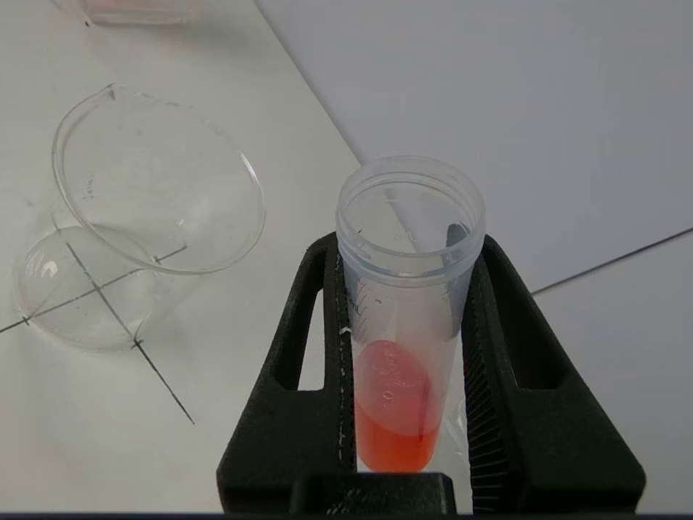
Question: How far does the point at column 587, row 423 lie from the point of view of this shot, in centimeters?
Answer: 7.2 centimeters

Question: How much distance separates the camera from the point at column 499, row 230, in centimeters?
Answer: 40.0 centimeters

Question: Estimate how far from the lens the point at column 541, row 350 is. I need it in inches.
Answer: 3.5 inches

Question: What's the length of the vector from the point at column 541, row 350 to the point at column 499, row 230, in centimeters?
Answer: 32.9 centimeters

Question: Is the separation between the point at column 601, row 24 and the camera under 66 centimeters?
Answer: Yes

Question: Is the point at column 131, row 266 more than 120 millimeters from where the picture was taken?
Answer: Yes

